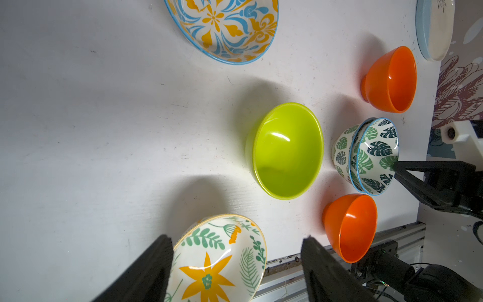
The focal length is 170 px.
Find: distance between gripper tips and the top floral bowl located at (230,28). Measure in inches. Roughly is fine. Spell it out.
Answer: Nine inches
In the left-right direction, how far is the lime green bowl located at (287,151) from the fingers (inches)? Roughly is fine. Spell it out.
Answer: Right: three inches
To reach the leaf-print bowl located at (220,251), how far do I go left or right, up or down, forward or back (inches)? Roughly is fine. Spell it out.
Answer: Left: one inch; down: five inches; forward: three inches
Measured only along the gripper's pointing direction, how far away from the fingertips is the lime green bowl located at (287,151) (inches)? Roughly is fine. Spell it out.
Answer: Six inches
